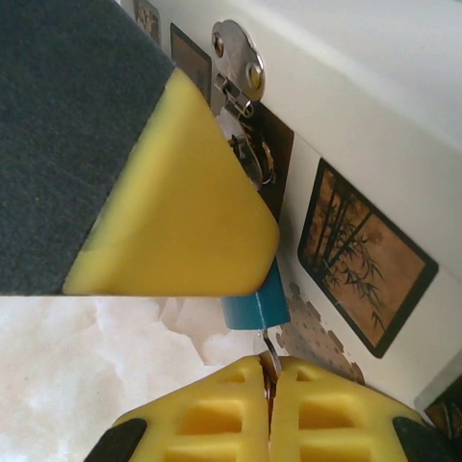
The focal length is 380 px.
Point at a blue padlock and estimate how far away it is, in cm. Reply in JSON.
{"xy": [254, 309], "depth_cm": 8.3}
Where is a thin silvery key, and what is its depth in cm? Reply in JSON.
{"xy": [269, 350], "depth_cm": 8.8}
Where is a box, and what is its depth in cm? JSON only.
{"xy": [455, 144], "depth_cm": 4.4}
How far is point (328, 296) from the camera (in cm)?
7.8
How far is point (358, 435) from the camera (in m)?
0.06
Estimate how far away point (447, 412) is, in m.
0.06
